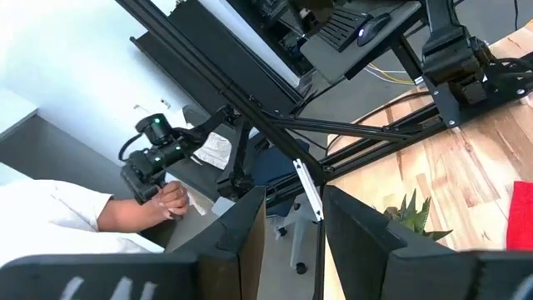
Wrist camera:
Operator: Does the succulent lie left or right of the jaws? Reply in plain English.
Robot: The succulent? right.
Operator: Compute the distance along the gripper's forward axis from the finger tips to the succulent. No need to be exact. Reply in plain English.
Robot: Looks like 209 millimetres.
